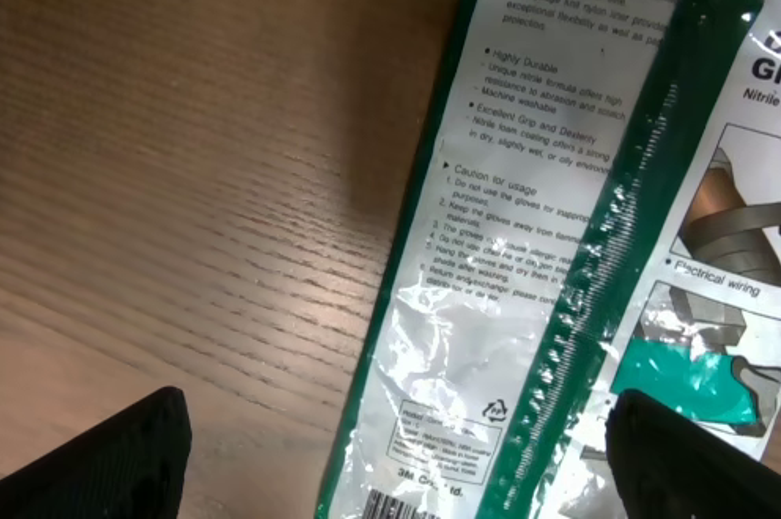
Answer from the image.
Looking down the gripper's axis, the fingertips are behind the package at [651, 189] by 6.4cm.
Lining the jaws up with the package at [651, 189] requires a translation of 7.3cm right and 2.1cm up.
